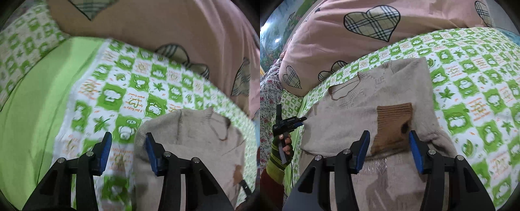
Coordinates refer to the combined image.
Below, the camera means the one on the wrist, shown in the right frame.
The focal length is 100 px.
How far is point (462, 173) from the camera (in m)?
0.047
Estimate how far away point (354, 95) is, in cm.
25.4
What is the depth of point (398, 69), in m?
0.211
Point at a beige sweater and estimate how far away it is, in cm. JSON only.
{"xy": [373, 104], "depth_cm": 21.0}
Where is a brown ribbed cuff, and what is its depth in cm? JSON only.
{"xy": [395, 123], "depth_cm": 14.1}
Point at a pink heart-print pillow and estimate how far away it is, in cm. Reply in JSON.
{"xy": [357, 40], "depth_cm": 31.1}
